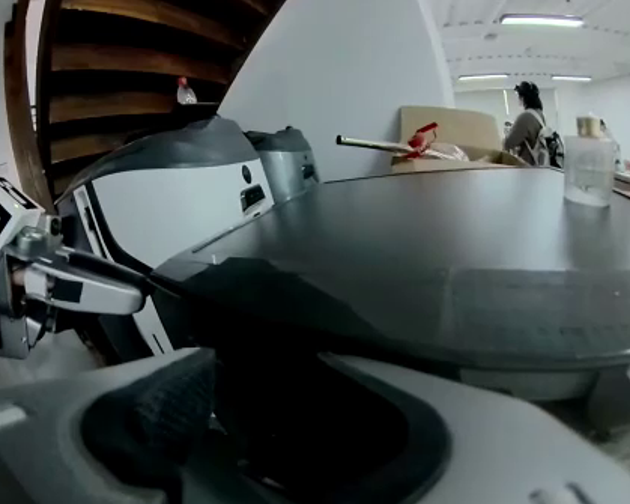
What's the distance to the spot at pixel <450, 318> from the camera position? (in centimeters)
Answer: 10.9 cm
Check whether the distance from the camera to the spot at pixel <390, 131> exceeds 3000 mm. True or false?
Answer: false
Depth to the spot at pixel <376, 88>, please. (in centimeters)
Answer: 123.5 cm
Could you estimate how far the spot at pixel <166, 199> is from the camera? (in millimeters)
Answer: 386 mm
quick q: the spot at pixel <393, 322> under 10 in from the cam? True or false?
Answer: true
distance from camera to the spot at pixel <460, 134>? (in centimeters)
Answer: 110.7 cm
